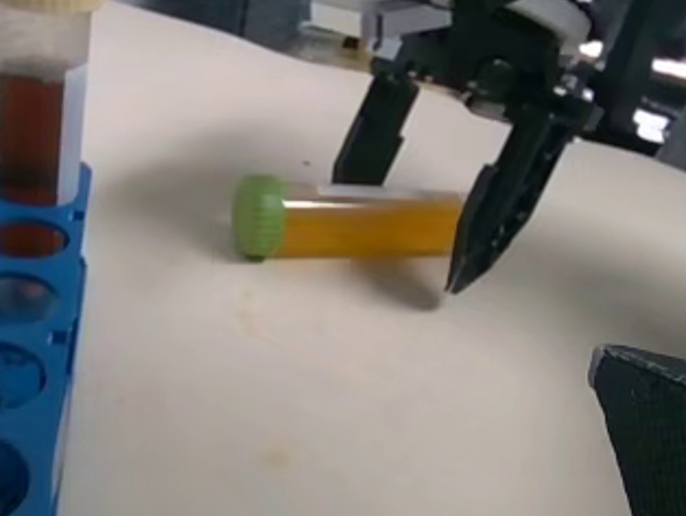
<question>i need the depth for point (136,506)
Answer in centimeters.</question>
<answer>22 cm.</answer>
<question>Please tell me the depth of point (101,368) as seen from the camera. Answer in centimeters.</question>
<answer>27 cm.</answer>
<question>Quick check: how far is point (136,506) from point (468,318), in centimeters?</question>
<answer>17 cm.</answer>
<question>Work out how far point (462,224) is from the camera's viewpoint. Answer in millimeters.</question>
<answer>343 mm.</answer>
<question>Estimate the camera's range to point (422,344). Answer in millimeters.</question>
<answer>328 mm.</answer>
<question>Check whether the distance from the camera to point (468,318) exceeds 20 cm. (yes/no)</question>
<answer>Yes.</answer>
